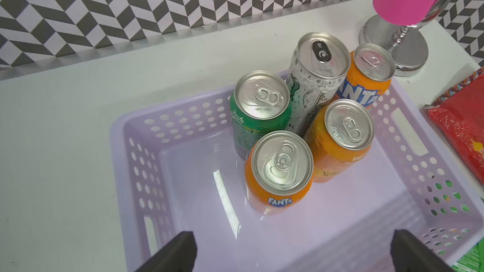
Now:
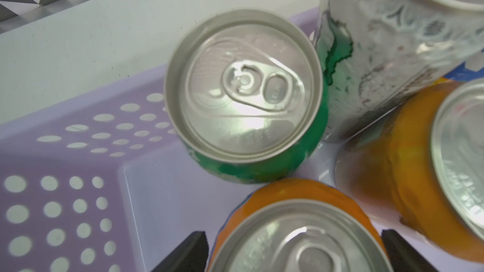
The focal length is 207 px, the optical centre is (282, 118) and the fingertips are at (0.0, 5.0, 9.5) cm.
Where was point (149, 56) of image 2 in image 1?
[178, 87]
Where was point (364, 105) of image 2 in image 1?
[305, 109]
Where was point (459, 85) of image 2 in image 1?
[332, 101]
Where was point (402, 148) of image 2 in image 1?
[318, 124]
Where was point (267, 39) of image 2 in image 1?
[269, 81]
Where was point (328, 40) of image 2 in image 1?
[291, 83]
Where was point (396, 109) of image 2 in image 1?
[317, 111]
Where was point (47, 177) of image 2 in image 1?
[138, 144]
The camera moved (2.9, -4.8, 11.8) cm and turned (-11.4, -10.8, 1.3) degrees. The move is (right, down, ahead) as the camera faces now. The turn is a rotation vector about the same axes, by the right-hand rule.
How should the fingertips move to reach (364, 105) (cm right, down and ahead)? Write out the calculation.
Match in image 1: (305, 109)
Lens distortion: small
Without the rotation = (305, 109) rotated by (11.4, 10.8, -1.3) degrees = (347, 64)
Shift in y = 64 - 105 = -41 px
Pixels from centre = 64 - 118 = -54 px
Depth = (focal length · move down - pixels from centre · move ahead) / shift = (207 · (-4.8) - (-54) · 11.8) / (-41) = (-993.6 - (-637.2)) / (-41) = -356.4 / (-41) = 8.7 cm
Right of the camera = (x - centre x) · depth / focal length = (364 - 282) · 8.7 / 207 = 3.4 cm
Down from the camera = (y - centre y) · depth / focal length = (105 - 118) · 8.7 / 207 = -0.5 cm
Offset = (right, down, depth) - fingertips = (3.4, -0.5, 8.7) - (0.0, 5.0, 9.5) = (3.4, -5.5, -0.8) cm
Would closing now pinch that exact spot? no
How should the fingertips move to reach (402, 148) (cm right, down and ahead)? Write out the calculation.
Match in image 1: (318, 124)
Lens distortion: small
Without the rotation = (318, 124) rotated by (11.4, 10.8, -1.3) degrees = (361, 80)
Shift in y = 80 - 148 = -68 px
Pixels from centre = 80 - 118 = -38 px
Depth = (focal length · move down - pixels from centre · move ahead) / shift = (207 · (-4.8) - (-38) · 11.8) / (-68) = (-993.6 - (-448.4)) / (-68) = -545.2 / (-68) = 8.0 cm
Right of the camera = (x - centre x) · depth / focal length = (402 - 282) · 8.0 / 207 = 4.6 cm
Down from the camera = (y - centre y) · depth / focal length = (148 - 118) · 8.0 / 207 = 1.2 cm
Offset = (right, down, depth) - fingertips = (4.6, 1.2, 8.0) - (0.0, 5.0, 9.5) = (4.6, -3.8, -1.5) cm
Would closing now pinch that exact spot? no
